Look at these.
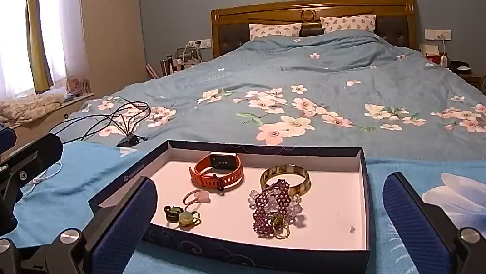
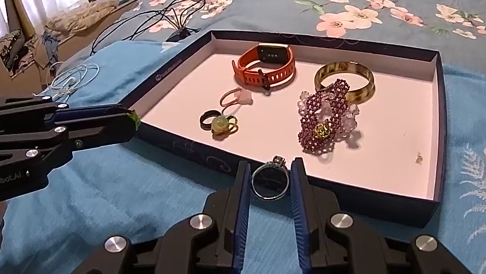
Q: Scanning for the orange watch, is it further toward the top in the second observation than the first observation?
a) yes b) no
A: a
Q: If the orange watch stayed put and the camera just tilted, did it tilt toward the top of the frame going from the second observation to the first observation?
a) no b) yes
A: b
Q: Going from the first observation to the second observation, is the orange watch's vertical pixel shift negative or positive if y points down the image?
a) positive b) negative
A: b
